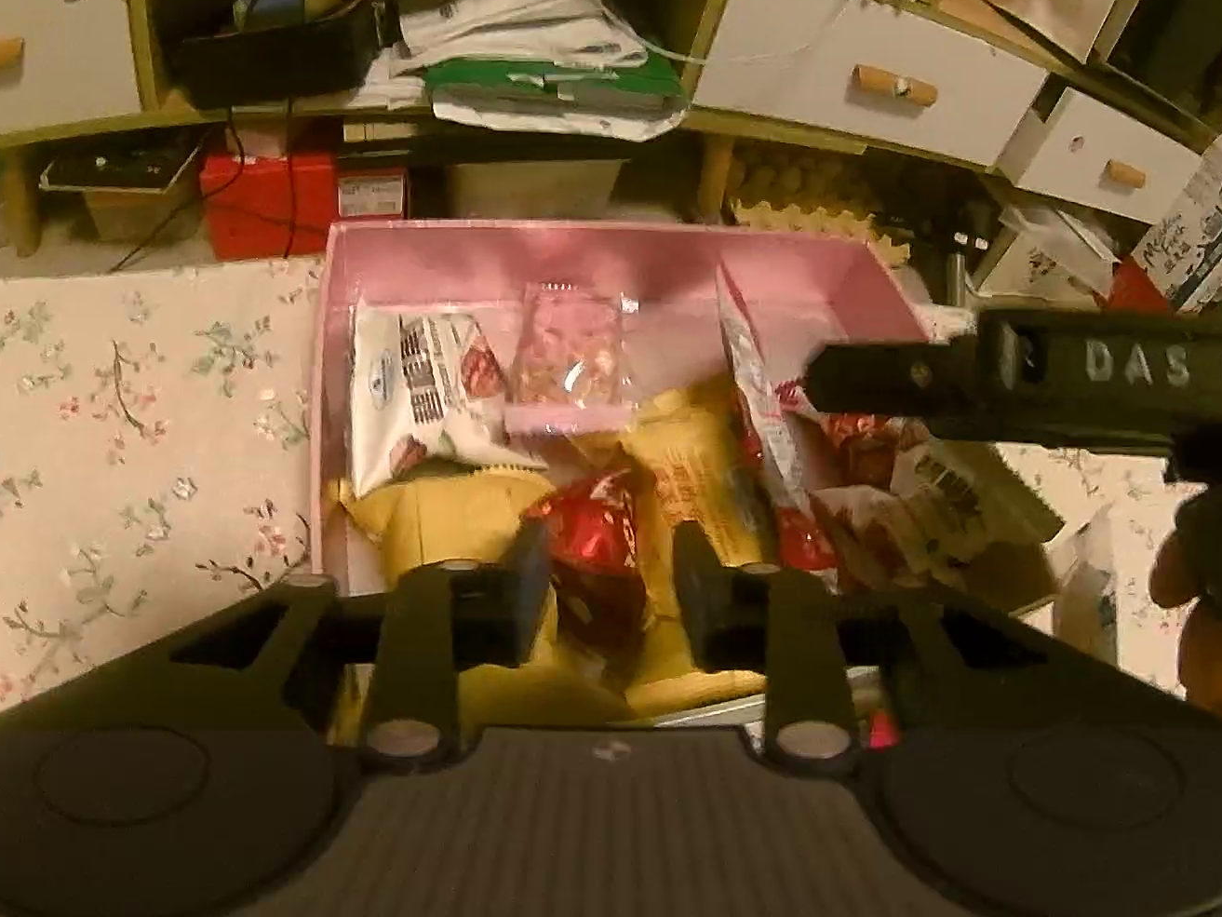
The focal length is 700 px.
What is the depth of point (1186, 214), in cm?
87.4
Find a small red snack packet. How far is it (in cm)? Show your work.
Pixel: (592, 515)
Edges: (576, 482), (597, 655)
Span in the image = √((597 - 576)² + (655 - 482)²) = 174 px
Physical span ≈ 5.3 cm
Distance from the camera = focal length · physical span / span in the image = 700 · 5.3 / 174 = 21.3 cm
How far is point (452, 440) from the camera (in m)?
0.215
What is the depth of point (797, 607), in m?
0.088
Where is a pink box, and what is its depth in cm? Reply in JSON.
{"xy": [809, 289], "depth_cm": 34.0}
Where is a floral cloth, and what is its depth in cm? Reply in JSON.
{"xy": [96, 448], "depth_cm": 20.6}
